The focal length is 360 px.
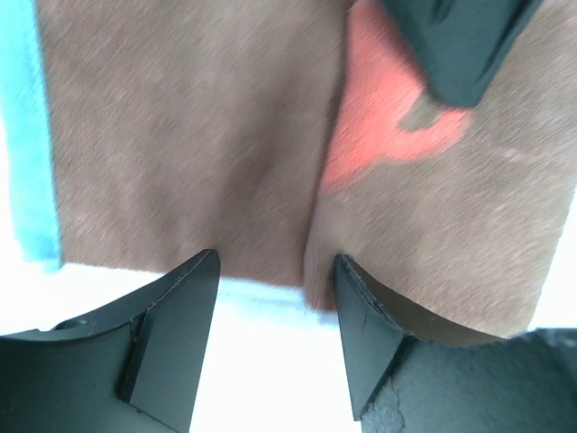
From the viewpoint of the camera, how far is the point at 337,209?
14.6 centimetres

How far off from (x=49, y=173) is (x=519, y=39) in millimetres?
191

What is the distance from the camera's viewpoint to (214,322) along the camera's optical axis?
0.168 m

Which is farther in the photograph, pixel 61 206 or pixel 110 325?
pixel 61 206

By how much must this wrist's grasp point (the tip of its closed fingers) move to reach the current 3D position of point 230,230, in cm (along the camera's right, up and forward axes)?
(-2.0, 1.3, 0.8)

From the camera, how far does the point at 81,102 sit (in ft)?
0.451

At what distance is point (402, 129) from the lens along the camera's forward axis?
0.445 feet

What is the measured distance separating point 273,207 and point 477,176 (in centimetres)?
8.5

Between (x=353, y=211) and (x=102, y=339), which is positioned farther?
(x=353, y=211)

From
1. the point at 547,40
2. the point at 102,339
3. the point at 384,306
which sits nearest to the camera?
the point at 102,339

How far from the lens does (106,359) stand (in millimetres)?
61

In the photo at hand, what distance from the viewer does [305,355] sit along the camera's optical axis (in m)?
0.179

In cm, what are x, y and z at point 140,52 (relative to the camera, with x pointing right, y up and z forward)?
(-5.6, 6.4, 13.5)

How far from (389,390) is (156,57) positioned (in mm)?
136

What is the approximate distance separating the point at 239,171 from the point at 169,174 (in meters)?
0.029

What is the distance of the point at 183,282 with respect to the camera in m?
0.106

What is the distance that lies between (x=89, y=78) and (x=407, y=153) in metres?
0.127

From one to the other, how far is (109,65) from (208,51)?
0.038 metres

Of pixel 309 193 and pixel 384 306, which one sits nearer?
pixel 384 306

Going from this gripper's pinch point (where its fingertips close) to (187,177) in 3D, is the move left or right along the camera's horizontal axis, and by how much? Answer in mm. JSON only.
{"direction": "left", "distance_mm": 37}

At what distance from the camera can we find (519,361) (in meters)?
0.036

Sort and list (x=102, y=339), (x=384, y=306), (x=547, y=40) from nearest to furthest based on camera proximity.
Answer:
(x=102, y=339), (x=384, y=306), (x=547, y=40)

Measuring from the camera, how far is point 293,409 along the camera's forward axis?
0.187 m

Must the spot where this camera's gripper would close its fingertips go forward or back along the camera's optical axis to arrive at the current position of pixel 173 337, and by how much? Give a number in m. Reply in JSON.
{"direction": "back", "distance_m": 0.053}

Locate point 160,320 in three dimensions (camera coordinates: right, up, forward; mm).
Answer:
(-31, -24, 86)

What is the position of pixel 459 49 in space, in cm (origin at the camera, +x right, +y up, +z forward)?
(5.5, 5.5, 11.2)

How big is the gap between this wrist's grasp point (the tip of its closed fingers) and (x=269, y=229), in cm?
1.6
